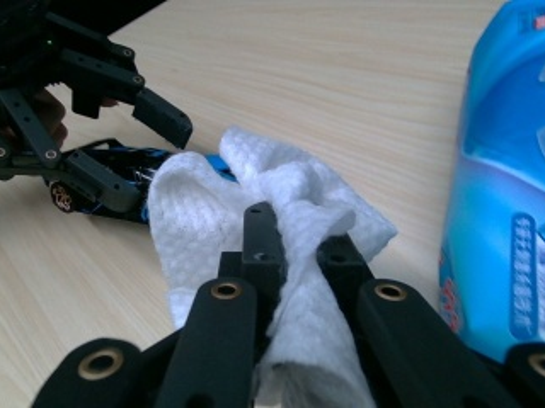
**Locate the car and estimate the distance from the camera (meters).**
(x=135, y=160), 0.239 m

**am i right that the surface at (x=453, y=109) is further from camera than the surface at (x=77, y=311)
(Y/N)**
Y

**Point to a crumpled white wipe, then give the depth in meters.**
(x=203, y=211), 0.127 m

